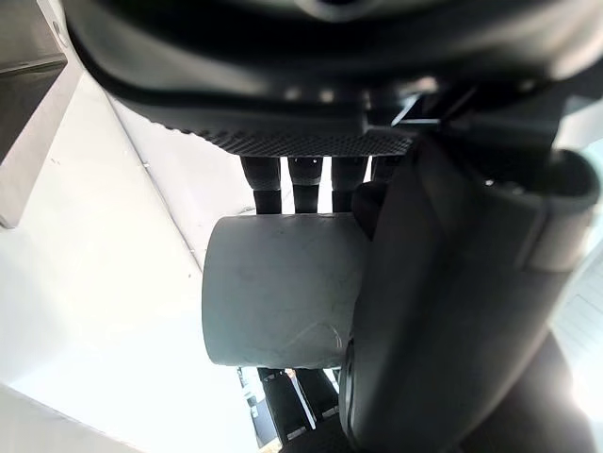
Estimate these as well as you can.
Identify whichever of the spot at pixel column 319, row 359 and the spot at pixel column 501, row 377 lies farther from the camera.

spot at pixel column 319, row 359

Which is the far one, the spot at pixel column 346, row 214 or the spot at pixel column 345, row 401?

spot at pixel column 346, row 214

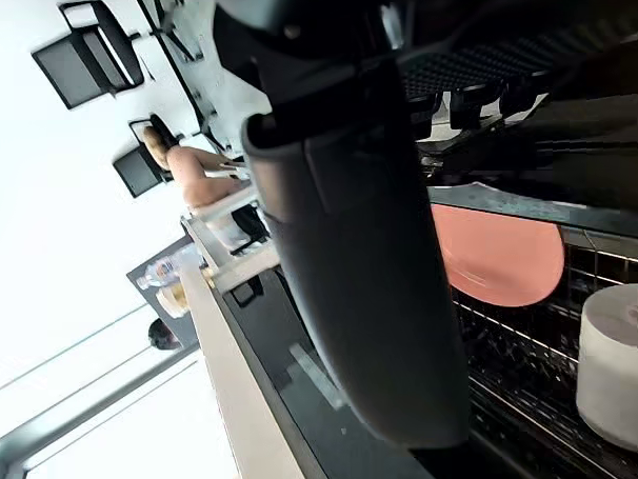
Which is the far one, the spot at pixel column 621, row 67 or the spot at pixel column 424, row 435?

spot at pixel column 621, row 67

